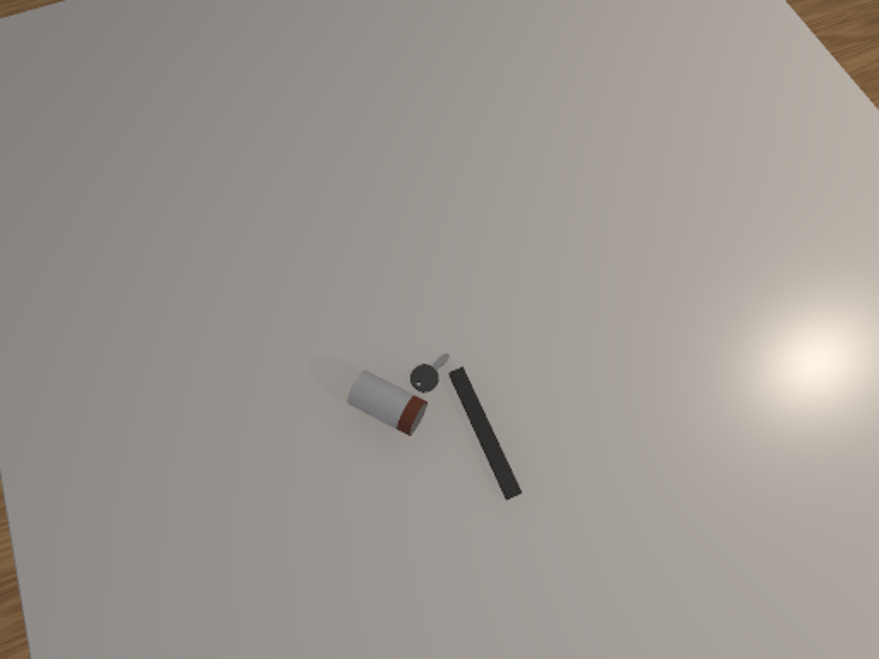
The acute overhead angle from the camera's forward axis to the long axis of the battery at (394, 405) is 62 degrees.
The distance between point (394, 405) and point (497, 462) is 9.9 centimetres.
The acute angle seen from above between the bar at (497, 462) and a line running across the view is 67 degrees.
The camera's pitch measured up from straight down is 24 degrees.
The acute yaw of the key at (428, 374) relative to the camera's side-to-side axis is 46 degrees.
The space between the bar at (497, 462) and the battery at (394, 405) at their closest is 3.0 centimetres.
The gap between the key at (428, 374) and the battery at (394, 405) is 1.3 centimetres.
